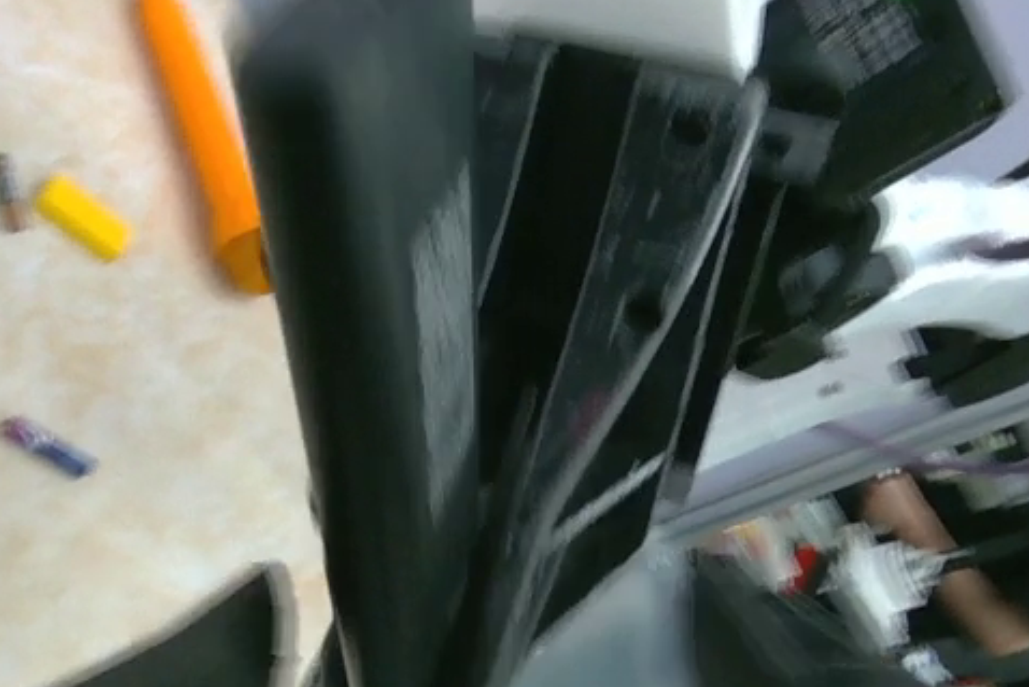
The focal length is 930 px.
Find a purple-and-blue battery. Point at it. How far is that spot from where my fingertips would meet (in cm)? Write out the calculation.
Where the fingertips would meet: pixel (499, 578), depth ~ 14.9 cm
Purple-and-blue battery: pixel (18, 429), depth ~ 43.8 cm
Ahead = object depth - fingertip depth = 43.8 - 14.9 = 28.9 cm
Right of the fingertips ~ -22.8 cm
Down from the fingertips ~ -3.2 cm
Distance = sqrt(ahead**2 + right**2 + down**2) = sqrt(28.9**2 + (-22.8)**2 + (-3.2)**2) = 36.9 cm
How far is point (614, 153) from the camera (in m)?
0.17
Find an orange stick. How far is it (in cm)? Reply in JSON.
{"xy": [196, 102], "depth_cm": 61.0}
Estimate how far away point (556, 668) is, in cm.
74.2
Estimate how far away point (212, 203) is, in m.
0.60
